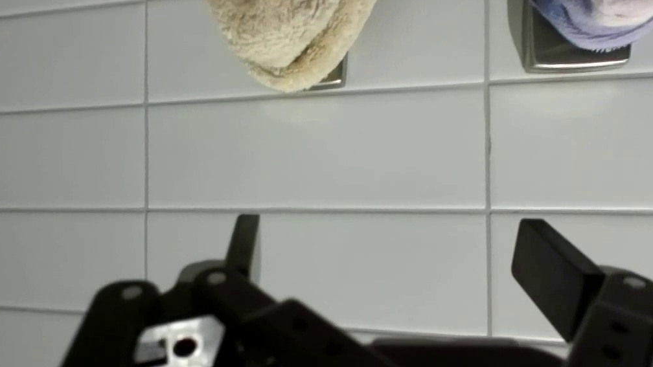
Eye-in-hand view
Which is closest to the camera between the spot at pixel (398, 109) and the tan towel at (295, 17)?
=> In this photo, of the spot at pixel (398, 109) and the tan towel at (295, 17), the one closer to the camera is the tan towel at (295, 17).
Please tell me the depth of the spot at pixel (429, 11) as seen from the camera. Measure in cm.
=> The range from the camera to the spot at pixel (429, 11) is 29.2 cm.
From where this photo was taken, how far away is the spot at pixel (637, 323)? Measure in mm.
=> Along the camera's viewing axis, the spot at pixel (637, 323) is 96 mm out.
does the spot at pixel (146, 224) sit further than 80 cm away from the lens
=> no
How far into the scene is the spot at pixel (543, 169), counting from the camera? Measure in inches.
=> Along the camera's viewing axis, the spot at pixel (543, 169) is 11.0 in out.
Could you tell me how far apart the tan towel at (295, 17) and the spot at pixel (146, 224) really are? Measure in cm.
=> A straight line from the tan towel at (295, 17) to the spot at pixel (146, 224) would be 19.3 cm long.
